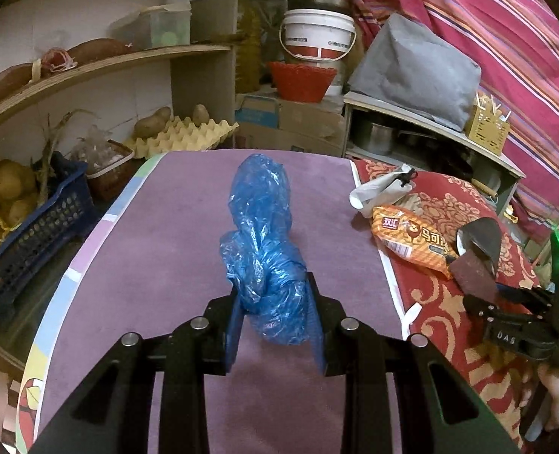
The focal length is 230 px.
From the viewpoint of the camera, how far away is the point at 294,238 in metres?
0.26

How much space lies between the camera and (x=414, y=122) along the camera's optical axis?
23.26 inches

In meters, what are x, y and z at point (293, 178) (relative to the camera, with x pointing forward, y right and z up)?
(0.342, 0.021, 0.073)

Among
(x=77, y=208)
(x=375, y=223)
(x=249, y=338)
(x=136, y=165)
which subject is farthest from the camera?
(x=136, y=165)

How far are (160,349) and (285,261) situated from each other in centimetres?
7.2

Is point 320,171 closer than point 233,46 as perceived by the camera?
Yes

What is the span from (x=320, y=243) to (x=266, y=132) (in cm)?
55.2

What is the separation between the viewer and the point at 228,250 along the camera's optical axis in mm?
125

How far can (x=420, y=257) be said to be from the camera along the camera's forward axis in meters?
0.21

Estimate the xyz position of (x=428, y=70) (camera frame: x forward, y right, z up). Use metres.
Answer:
(0.536, 0.513, 0.528)

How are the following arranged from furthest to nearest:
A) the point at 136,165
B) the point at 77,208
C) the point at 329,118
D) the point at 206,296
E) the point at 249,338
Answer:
the point at 329,118 > the point at 136,165 > the point at 77,208 > the point at 206,296 > the point at 249,338

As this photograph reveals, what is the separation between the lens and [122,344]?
0.189ft

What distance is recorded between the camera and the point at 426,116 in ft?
2.11

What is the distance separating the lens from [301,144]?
67.3 cm

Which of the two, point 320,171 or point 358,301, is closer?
point 358,301

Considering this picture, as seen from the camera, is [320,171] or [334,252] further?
[320,171]

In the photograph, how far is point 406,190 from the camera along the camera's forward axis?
24.0cm

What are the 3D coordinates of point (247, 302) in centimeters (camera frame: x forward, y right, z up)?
(10.8, -1.5, -3.7)

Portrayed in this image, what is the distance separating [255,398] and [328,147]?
25.19 inches

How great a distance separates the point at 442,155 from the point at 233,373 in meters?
1.01

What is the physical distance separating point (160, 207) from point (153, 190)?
5.0 cm

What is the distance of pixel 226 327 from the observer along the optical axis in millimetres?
76

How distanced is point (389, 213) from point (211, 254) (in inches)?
7.82
